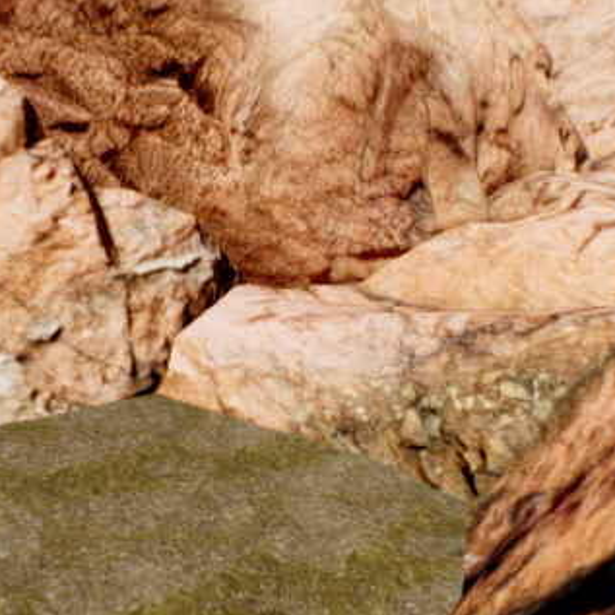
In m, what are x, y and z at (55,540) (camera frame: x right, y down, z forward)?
(-3.10, 2.85, 7.29)

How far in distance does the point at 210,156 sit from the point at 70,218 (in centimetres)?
336

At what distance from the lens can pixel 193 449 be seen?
34.0ft

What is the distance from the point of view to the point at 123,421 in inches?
423

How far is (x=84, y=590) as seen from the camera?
21.8 feet

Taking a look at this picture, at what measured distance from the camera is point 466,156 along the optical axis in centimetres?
1754

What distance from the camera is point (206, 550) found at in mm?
7803

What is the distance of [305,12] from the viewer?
13.5m

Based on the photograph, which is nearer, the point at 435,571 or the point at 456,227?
the point at 435,571

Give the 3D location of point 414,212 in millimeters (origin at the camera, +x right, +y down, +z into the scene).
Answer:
(2587, -2345, 15765)

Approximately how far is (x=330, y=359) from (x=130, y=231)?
5.01m

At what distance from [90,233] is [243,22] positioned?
577cm

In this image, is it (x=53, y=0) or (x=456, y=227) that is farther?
(x=456, y=227)

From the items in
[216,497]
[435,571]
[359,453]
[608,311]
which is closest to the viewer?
[435,571]

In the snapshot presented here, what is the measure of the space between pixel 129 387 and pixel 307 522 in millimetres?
4736

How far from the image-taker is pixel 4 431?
31.1 feet

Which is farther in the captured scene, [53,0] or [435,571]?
[53,0]

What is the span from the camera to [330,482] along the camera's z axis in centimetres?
1006

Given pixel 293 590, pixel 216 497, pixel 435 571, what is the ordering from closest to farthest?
pixel 293 590
pixel 435 571
pixel 216 497

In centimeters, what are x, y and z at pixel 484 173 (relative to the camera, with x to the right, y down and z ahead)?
(528, -405, 1948)

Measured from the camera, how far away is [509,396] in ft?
32.3

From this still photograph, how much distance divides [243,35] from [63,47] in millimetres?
3864

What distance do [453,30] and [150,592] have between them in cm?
1787
